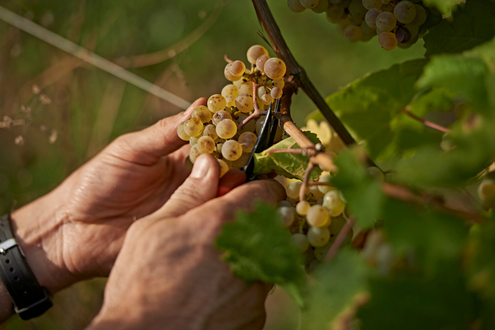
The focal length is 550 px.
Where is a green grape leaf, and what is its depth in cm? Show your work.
Location: (263, 250)
Opposite edges: (233, 221), (304, 294)
Apparent span = sqrt((304 - 233)**2 + (294 - 221)**2) = 102 px
Physical span ~ 5.7 cm
Depth = focal length * physical span / apparent span = 550 * 5.7 / 102 = 30.7 cm
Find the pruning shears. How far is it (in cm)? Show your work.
Location: (263, 139)
Opposite edges: (246, 181), (279, 98)
Apparent span = sqrt((279 - 246)**2 + (181 - 98)**2) = 89 px
Physical span ~ 6.4 cm
Depth = focal length * physical span / apparent span = 550 * 6.4 / 89 = 39.6 cm
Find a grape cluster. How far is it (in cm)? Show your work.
Location: (234, 111)
Opposite edges: (193, 163), (271, 57)
Apparent span = sqrt((271 - 193)**2 + (163 - 57)**2) = 132 px
Physical span ~ 9.6 cm
Depth = focal length * physical span / apparent span = 550 * 9.6 / 132 = 40.0 cm
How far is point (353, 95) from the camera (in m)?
0.419
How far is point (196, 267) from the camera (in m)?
0.361
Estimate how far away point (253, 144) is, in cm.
39.9
